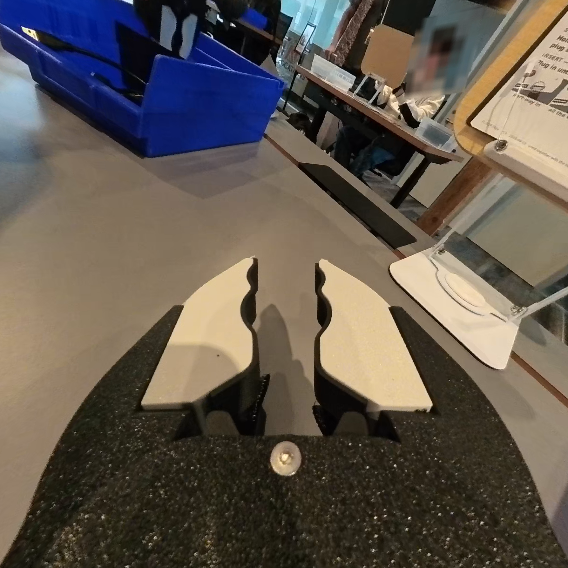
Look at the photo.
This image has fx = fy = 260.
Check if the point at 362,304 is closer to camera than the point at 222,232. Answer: Yep
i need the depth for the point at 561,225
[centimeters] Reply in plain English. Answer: About 261.3 centimetres.
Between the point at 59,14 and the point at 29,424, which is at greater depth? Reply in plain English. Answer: It would be the point at 59,14.
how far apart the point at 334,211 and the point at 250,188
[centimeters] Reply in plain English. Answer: It comes to 13.8 centimetres.
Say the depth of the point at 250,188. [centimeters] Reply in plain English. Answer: Depth: 35.0 centimetres.
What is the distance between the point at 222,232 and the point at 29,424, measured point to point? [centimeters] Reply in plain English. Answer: 19.2 centimetres
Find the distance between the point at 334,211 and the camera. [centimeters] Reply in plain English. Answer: It's 40.4 centimetres away.
